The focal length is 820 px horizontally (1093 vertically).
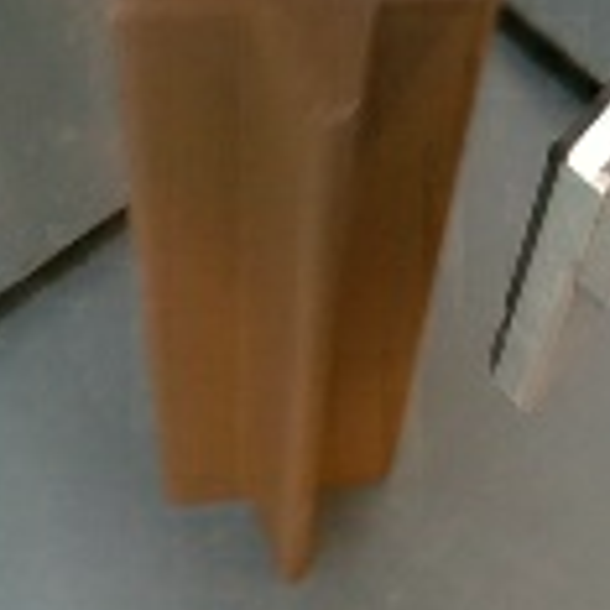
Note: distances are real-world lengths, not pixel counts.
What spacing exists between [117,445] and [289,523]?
5.0 cm

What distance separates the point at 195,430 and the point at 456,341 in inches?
3.05

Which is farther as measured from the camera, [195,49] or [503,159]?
[503,159]

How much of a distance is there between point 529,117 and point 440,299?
0.210ft

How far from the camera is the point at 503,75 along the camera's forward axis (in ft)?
0.85

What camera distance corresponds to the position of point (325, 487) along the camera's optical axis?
187 mm

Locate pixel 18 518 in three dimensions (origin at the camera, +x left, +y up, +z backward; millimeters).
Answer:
(63, -36, -178)

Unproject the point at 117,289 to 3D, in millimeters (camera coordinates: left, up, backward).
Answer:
(48, 3, -210)

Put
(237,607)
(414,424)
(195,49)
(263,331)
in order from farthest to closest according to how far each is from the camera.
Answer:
(414,424) → (237,607) → (263,331) → (195,49)

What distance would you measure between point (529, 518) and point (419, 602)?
1.22 inches

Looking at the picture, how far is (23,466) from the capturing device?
184mm

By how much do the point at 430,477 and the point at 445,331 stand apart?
0.03 metres

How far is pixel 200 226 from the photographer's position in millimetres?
128

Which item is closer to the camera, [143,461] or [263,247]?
[263,247]

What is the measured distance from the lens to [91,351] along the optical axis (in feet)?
0.66

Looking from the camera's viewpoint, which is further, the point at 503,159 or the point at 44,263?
the point at 503,159

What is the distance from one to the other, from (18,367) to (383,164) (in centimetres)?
11.1

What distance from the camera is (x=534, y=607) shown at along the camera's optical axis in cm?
17.7

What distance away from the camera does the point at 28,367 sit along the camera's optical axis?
0.20 meters

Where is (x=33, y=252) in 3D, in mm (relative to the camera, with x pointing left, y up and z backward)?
(67, 10, -200)

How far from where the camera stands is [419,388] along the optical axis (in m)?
0.20

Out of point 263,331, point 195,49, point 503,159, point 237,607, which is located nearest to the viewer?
point 195,49

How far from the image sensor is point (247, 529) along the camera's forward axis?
0.594 ft
